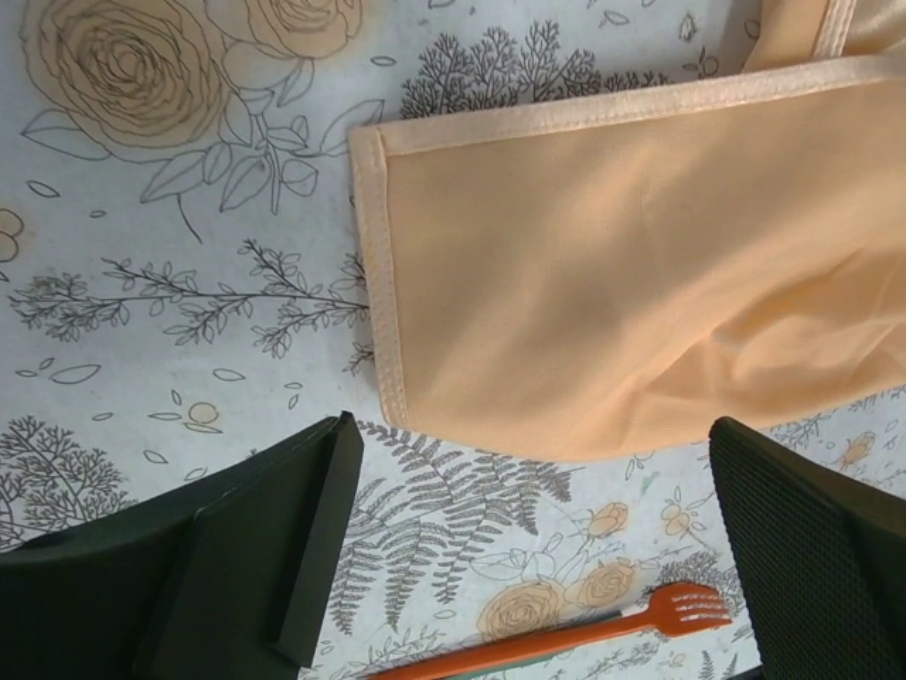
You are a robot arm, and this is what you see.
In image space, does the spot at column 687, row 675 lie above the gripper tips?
No.

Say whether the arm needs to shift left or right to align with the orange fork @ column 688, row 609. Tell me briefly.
Looks like right.

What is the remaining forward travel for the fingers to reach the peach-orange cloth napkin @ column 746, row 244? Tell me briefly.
Around 5.6 cm to go.

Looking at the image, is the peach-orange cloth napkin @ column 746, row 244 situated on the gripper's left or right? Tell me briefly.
Right, I think.

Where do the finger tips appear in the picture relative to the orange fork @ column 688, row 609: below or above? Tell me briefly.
The finger tips appear above the orange fork @ column 688, row 609 in the picture.

